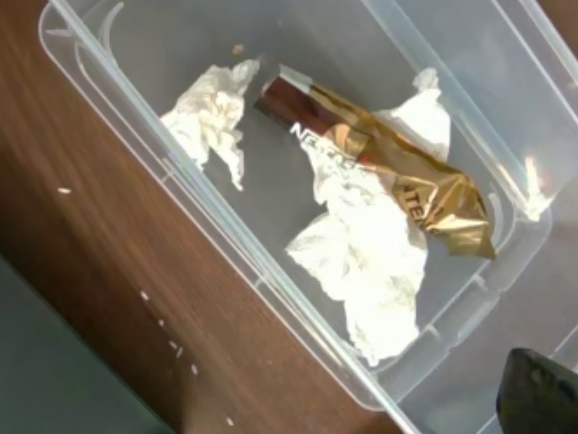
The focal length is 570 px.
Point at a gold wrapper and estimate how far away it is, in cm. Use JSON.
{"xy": [434, 190], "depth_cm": 32.8}
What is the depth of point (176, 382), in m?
0.34
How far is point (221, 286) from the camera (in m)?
0.35
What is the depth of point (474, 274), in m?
0.38
